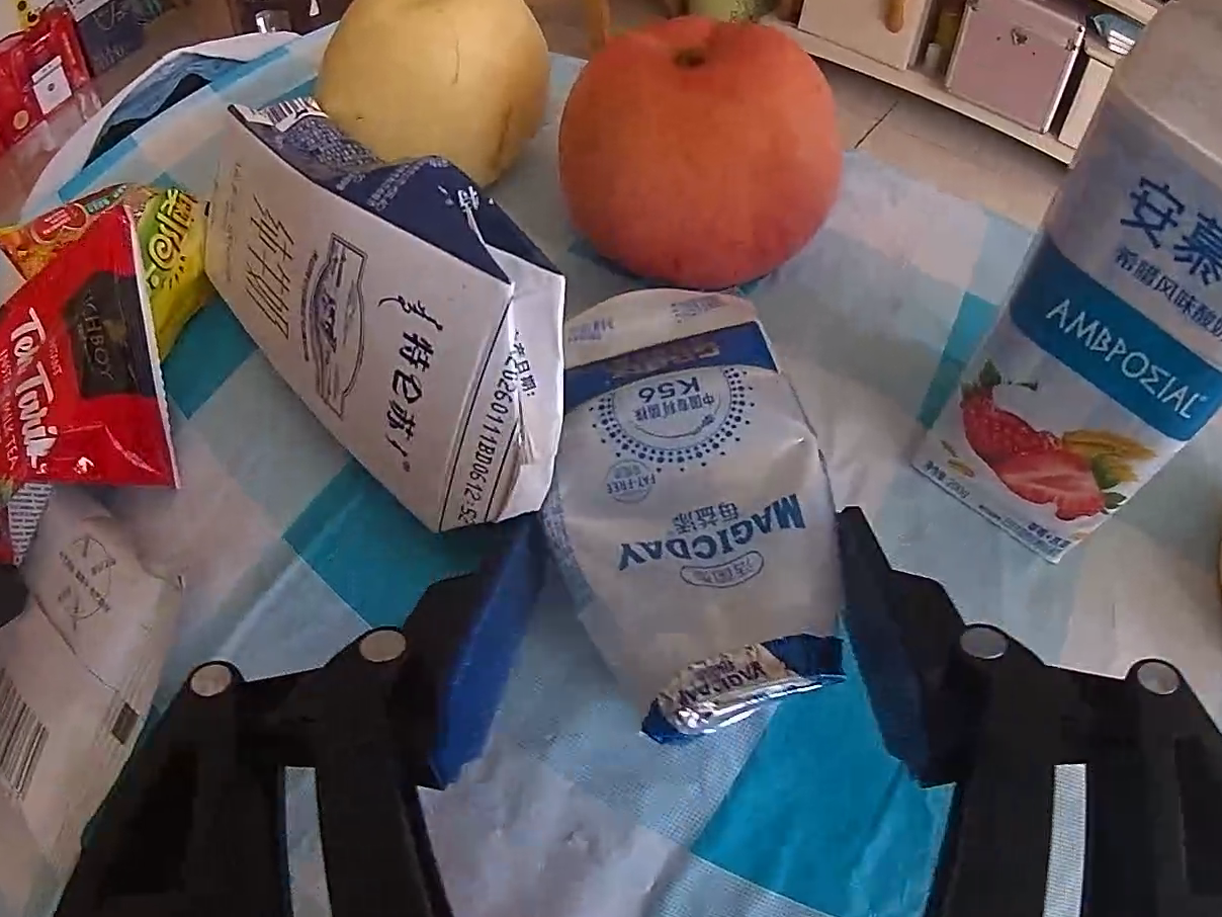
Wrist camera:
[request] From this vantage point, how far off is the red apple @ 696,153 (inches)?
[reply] 5.2in.
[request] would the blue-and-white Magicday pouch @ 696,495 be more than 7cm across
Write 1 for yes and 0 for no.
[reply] 0
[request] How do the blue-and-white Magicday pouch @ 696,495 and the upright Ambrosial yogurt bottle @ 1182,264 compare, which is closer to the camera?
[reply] The upright Ambrosial yogurt bottle is nearer the lens.
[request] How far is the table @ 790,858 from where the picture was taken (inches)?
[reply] Around 3.4in.
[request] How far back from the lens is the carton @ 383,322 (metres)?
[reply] Looks like 0.106m.
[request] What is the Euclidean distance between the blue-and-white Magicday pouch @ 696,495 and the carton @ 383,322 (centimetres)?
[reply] Approximately 6.6cm.
